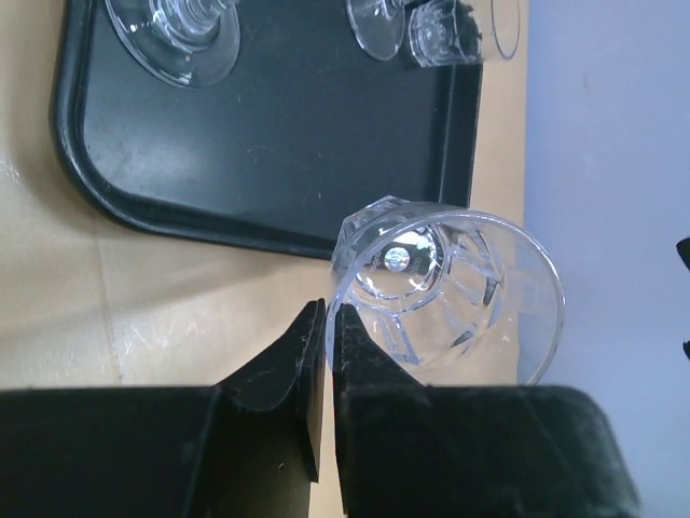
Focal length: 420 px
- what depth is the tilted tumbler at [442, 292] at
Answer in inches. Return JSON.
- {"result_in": 7.2}
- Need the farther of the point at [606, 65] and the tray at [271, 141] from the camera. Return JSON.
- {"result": "point at [606, 65]"}
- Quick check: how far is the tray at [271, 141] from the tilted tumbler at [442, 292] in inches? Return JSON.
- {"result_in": 5.0}
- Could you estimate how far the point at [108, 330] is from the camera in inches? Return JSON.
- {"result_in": 6.9}
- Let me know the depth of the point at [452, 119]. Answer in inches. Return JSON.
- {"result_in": 16.1}
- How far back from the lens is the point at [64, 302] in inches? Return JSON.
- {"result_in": 6.3}
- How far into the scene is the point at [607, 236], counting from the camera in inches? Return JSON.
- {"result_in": 23.7}
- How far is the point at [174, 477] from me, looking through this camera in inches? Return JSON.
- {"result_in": 1.2}
